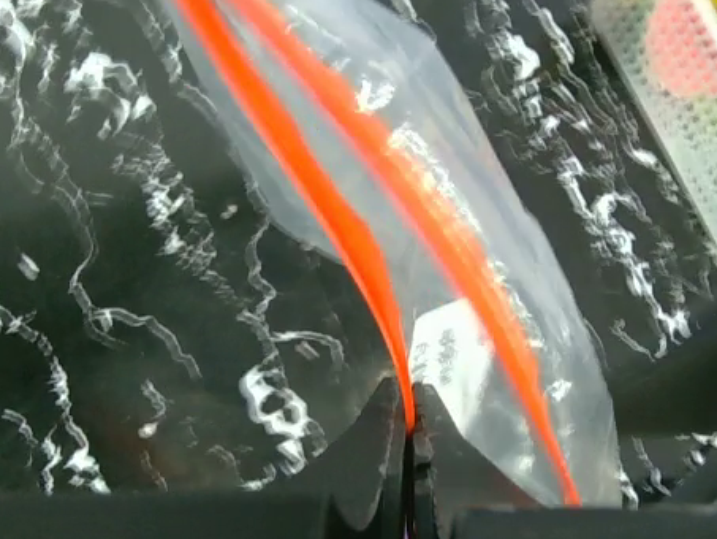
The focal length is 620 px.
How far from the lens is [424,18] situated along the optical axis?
46.8cm

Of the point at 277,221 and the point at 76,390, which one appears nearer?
the point at 76,390

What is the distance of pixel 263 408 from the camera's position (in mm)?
322

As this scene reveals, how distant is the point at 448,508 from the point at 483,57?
17.97 inches

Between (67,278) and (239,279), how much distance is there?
0.269ft

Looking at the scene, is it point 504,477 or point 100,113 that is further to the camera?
point 100,113

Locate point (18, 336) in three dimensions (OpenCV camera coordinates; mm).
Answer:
(-153, 31, 292)

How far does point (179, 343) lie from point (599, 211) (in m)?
0.33

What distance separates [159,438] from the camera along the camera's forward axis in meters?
0.30

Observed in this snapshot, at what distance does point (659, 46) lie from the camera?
49.5cm

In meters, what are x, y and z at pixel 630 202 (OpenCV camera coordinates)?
(0.225, -0.056, 0.495)

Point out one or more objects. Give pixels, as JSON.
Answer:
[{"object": "bag", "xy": [450, 275]}, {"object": "zipper", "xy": [326, 203]}]

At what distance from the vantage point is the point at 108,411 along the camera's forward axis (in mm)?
295

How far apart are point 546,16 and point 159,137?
35.3 cm

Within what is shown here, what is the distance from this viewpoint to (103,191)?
331mm

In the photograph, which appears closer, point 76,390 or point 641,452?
point 76,390

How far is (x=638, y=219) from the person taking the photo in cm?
49.2

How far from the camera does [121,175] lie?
1.108ft
